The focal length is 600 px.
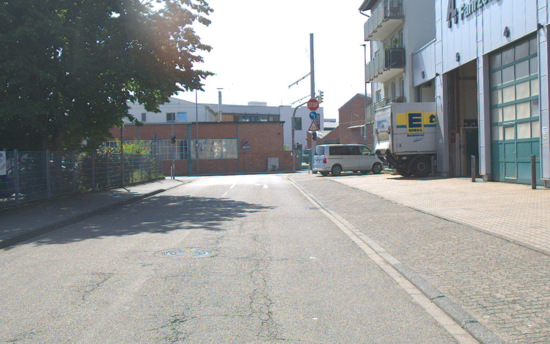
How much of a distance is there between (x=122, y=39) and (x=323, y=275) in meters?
13.7

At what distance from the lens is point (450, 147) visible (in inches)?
1138

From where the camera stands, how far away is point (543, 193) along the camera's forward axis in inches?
651

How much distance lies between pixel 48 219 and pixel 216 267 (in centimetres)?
822

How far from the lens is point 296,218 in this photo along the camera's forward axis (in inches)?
583

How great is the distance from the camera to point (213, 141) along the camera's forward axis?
62950 millimetres

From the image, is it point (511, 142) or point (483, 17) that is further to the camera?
point (483, 17)

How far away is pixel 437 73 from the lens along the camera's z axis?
2944 cm

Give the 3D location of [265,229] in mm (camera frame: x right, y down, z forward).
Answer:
(-206, 1130, 12455)

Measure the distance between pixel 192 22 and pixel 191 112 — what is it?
5534 cm

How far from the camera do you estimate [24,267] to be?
873cm

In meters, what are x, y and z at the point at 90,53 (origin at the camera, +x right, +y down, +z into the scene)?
(-6.59, -4.02, 21.42)

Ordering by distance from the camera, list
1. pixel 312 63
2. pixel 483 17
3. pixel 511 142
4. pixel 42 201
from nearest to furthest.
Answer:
pixel 42 201 < pixel 511 142 < pixel 483 17 < pixel 312 63

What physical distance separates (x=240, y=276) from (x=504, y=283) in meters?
3.15

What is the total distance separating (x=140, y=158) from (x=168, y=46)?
39.8ft

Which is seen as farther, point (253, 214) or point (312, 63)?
point (312, 63)

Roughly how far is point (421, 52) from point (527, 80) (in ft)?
41.1

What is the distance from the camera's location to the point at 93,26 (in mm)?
22707

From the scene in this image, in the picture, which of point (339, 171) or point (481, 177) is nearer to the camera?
point (481, 177)

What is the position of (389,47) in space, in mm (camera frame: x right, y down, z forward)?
(6765, -6961, 35123)

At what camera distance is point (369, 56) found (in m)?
45.2

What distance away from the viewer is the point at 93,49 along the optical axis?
21548 millimetres

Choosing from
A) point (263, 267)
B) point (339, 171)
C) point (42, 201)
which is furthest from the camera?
point (339, 171)
